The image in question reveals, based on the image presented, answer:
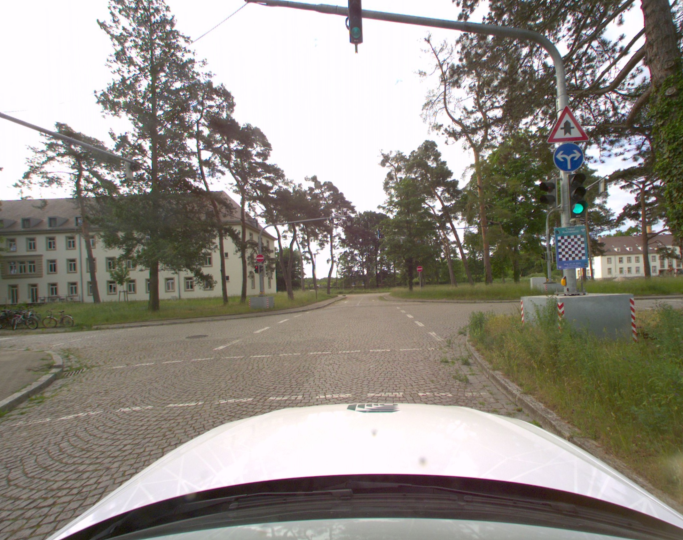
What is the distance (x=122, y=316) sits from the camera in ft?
65.3

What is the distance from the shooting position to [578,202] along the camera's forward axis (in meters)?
5.79

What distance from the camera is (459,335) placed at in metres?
8.66

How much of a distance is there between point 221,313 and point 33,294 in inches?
1909

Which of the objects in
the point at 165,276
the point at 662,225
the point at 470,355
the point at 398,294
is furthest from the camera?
the point at 165,276

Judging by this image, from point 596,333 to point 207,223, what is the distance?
24.6 metres

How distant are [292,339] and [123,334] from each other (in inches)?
340

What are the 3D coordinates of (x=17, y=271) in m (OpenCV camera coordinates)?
(-48.53, 0.42, 51.48)

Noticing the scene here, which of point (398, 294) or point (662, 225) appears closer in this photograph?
point (662, 225)

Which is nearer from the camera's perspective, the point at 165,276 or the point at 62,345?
the point at 62,345

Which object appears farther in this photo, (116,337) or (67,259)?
(67,259)

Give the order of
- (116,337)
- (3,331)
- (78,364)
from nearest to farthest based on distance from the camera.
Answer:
1. (78,364)
2. (116,337)
3. (3,331)

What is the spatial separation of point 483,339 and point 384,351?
2.22m

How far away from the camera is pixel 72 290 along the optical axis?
50.8 metres

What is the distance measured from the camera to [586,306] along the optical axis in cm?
533

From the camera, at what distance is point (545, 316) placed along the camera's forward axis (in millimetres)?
4808

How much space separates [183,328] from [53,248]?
54.7m

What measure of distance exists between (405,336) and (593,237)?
7277 centimetres

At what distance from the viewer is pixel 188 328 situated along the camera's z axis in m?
14.7

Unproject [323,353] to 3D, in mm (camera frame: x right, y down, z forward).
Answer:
(-381, 1913, 7202)

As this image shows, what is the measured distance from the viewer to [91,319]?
20279 millimetres

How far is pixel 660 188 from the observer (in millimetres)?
6767

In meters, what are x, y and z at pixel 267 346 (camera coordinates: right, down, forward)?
(-1.97, 2.08, 8.59)
